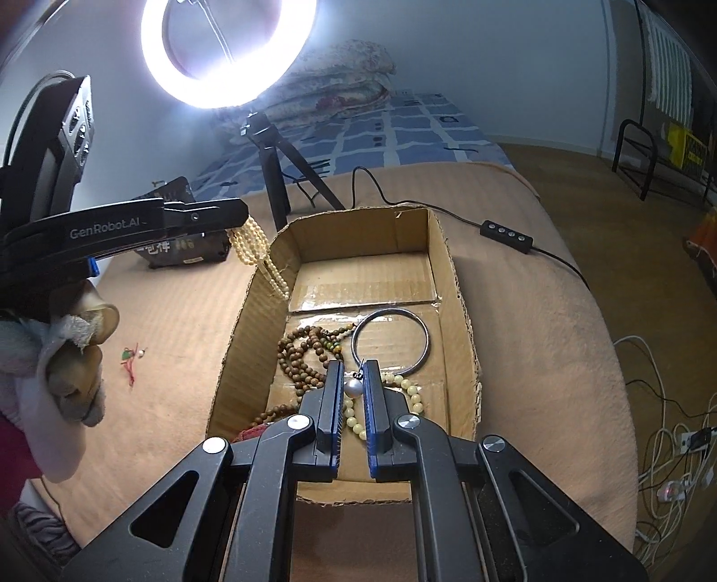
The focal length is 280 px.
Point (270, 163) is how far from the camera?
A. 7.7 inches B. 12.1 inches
B.
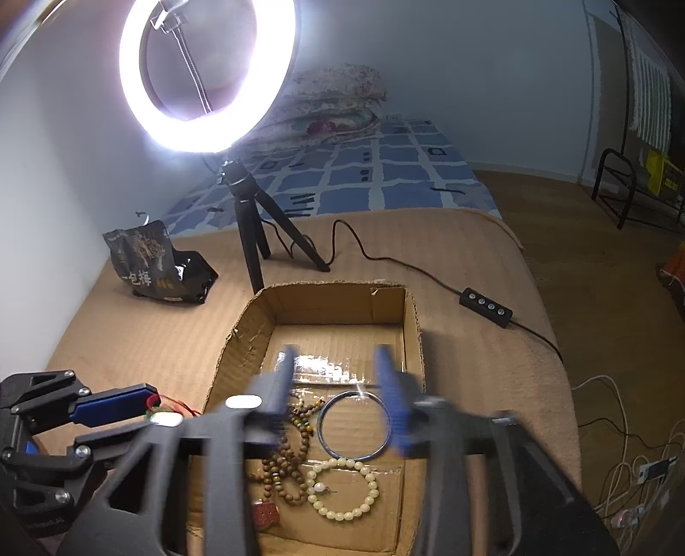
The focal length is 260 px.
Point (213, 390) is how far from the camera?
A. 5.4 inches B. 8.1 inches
B.
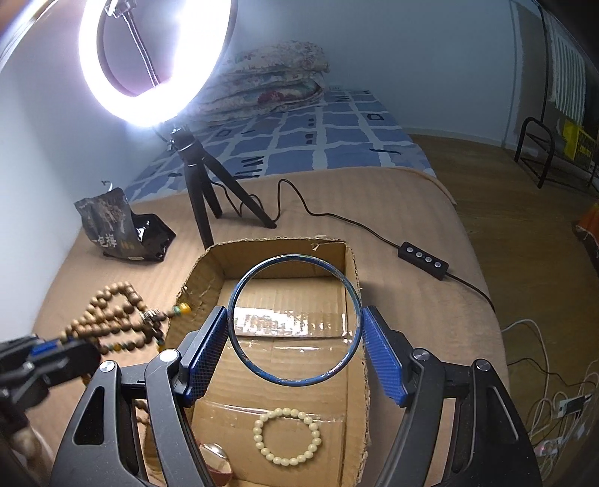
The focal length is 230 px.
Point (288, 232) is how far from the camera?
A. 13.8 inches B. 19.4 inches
A.
